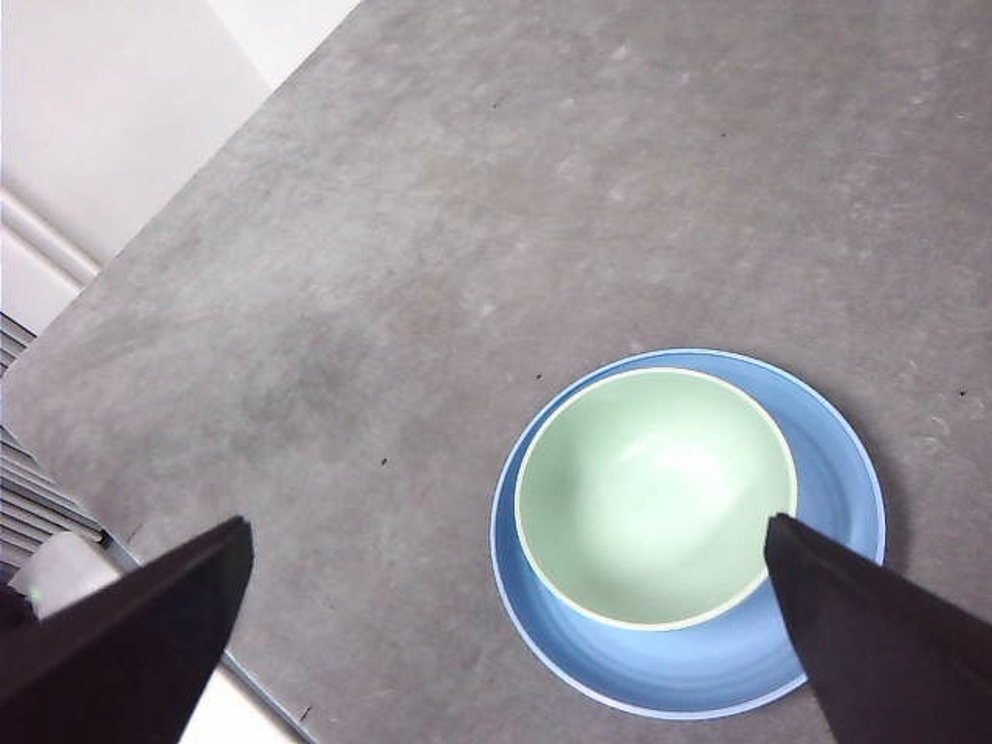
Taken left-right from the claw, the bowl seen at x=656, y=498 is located 8.3 centimeters right.
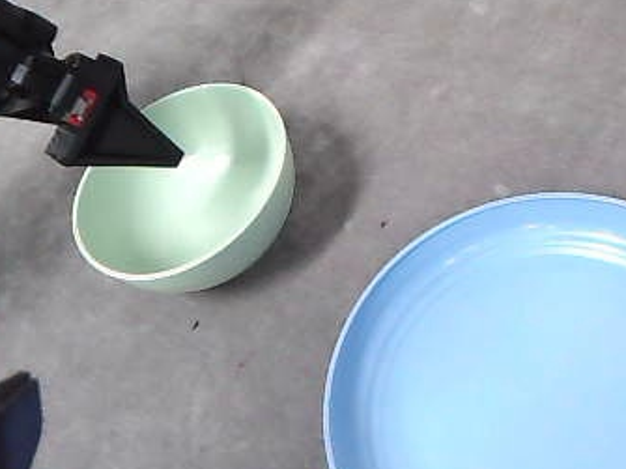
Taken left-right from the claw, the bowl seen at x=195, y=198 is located 9.7 centimeters left.
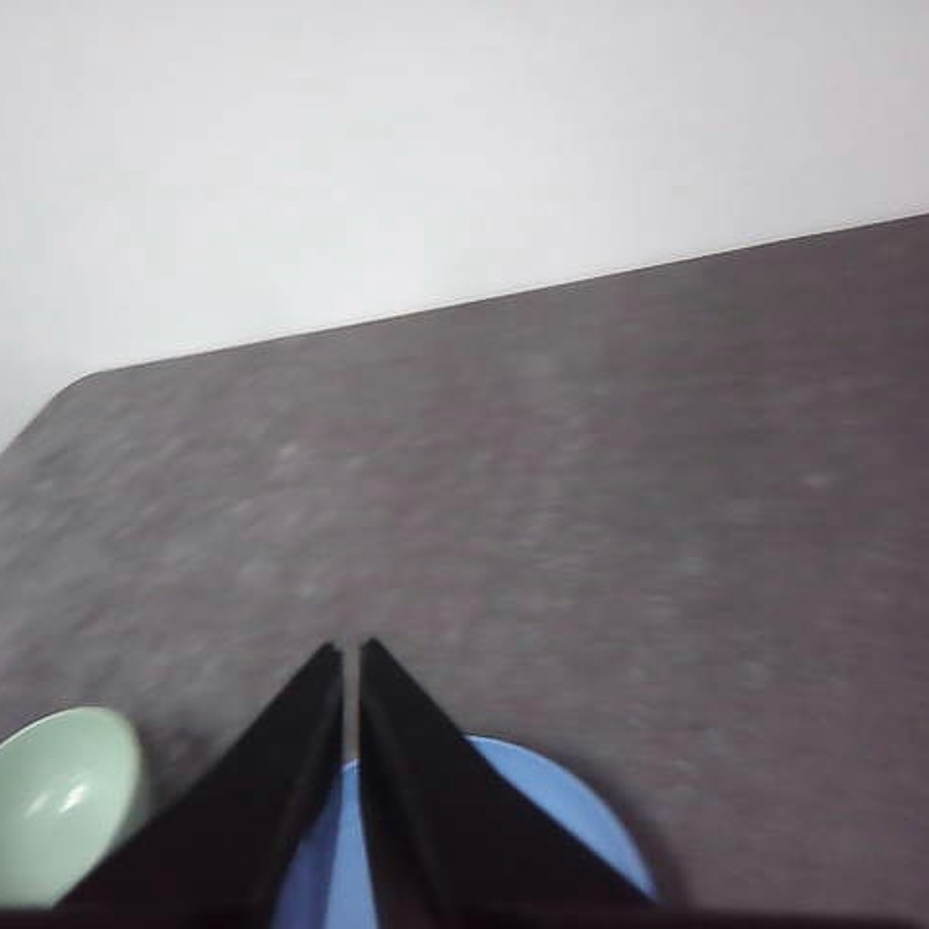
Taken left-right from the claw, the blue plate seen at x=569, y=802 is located 10.0 centimeters right.
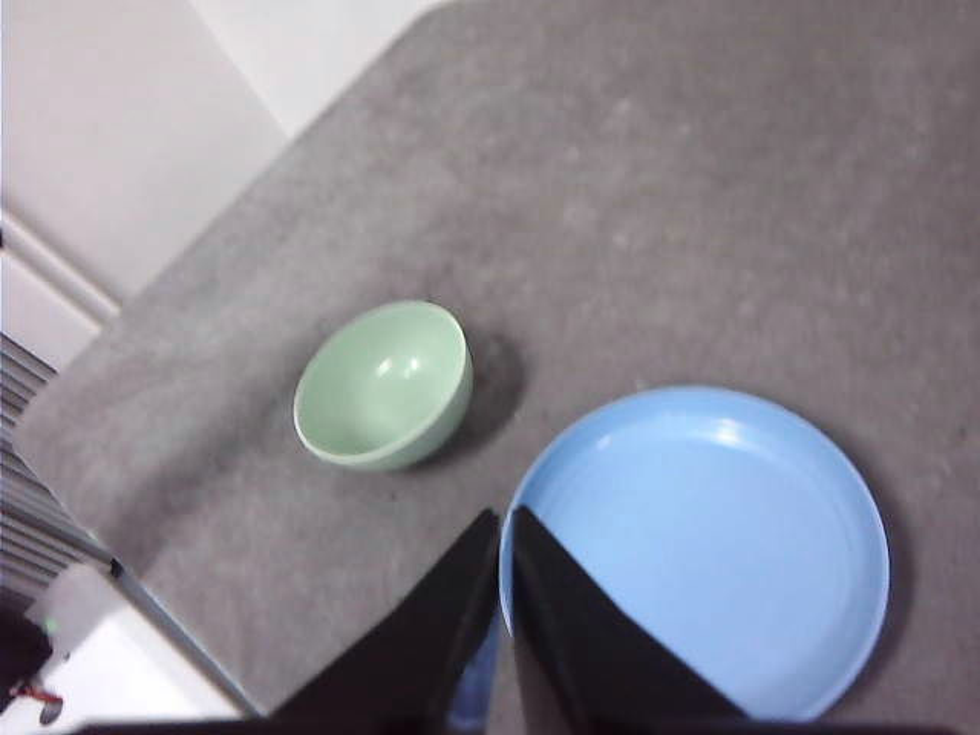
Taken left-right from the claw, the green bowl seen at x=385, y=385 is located 9.3 centimeters left.
